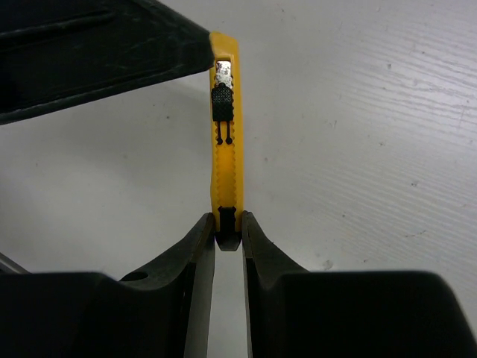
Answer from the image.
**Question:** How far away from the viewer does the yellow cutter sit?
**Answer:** 13.4 cm

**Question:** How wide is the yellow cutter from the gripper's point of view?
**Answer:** 1.4 cm

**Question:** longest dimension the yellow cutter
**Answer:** 10.1 cm

